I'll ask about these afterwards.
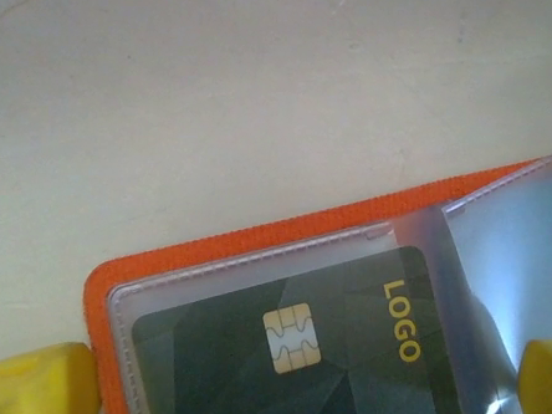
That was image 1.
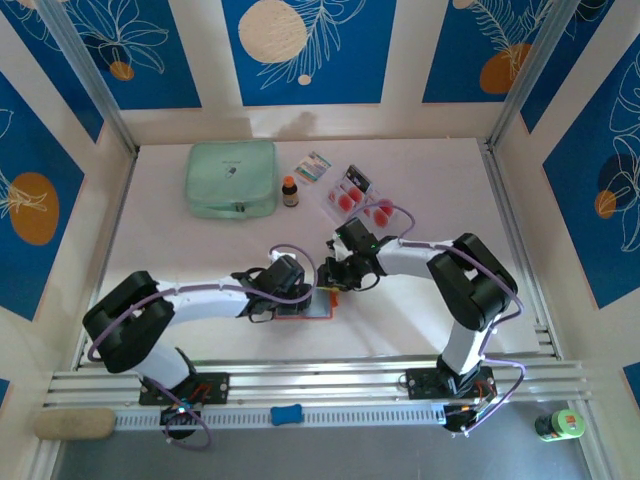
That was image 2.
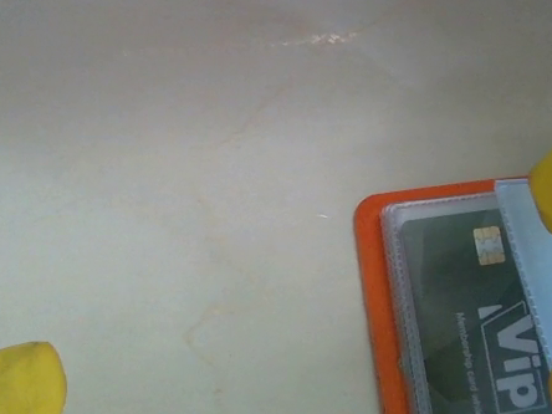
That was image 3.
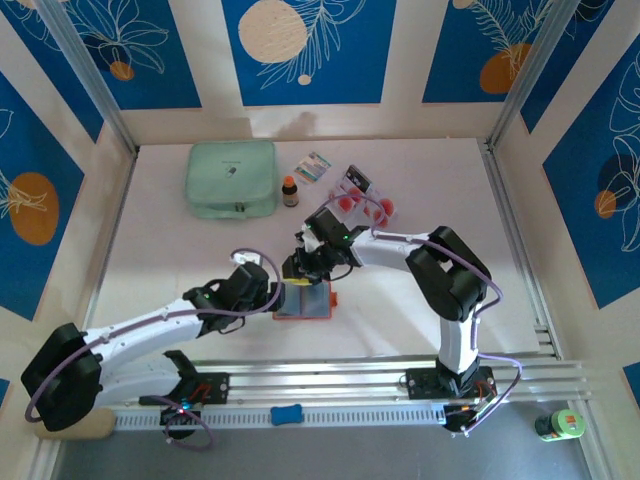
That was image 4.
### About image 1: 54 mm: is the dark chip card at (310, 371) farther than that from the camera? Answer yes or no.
Yes

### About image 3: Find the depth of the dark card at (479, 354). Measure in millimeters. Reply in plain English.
Looks like 146 mm.

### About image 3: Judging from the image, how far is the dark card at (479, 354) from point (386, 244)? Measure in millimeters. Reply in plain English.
It comes to 43 mm.

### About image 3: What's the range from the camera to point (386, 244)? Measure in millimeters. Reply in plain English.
Somewhere near 151 mm.

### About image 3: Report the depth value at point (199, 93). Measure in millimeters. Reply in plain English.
Roughly 154 mm from the viewpoint.

